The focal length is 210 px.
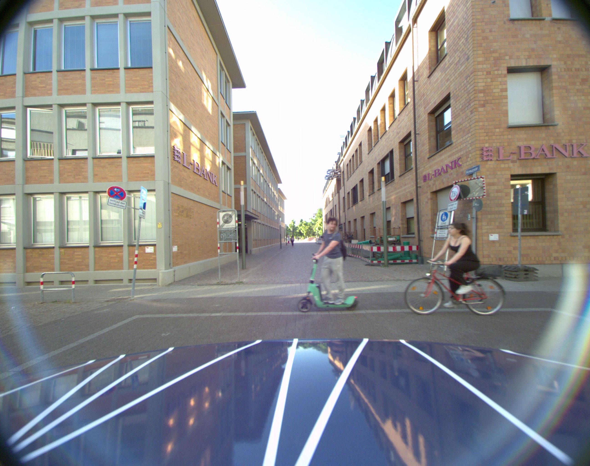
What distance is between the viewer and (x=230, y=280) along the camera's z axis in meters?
8.35

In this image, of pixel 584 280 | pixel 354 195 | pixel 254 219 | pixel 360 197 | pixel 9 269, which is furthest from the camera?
pixel 354 195

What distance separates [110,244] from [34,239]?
276 cm

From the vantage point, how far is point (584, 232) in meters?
7.03

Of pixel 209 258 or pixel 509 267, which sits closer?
pixel 509 267

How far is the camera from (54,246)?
7450 millimetres

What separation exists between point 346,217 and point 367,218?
31.6ft

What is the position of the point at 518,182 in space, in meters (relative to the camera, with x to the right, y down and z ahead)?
(7.96, -1.89, 7.41)

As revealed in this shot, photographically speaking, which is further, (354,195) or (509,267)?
(354,195)

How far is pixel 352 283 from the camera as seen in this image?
4.06 m

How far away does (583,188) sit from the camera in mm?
7046

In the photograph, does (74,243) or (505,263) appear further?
(74,243)

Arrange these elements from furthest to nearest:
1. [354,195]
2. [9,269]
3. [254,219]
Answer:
[354,195]
[254,219]
[9,269]

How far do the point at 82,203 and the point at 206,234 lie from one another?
4715 millimetres

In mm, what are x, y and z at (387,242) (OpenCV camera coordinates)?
(5095, 392, 11621)

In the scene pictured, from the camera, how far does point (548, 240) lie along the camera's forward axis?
23.1ft

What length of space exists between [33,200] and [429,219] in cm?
1628

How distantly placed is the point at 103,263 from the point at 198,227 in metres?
3.66

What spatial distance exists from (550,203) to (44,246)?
18.3 metres

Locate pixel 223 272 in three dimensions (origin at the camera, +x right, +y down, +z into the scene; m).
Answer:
(-3.71, 1.86, 10.50)

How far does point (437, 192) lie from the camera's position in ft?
30.6

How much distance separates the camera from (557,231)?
23.3ft

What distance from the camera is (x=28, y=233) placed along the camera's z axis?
7.61 m
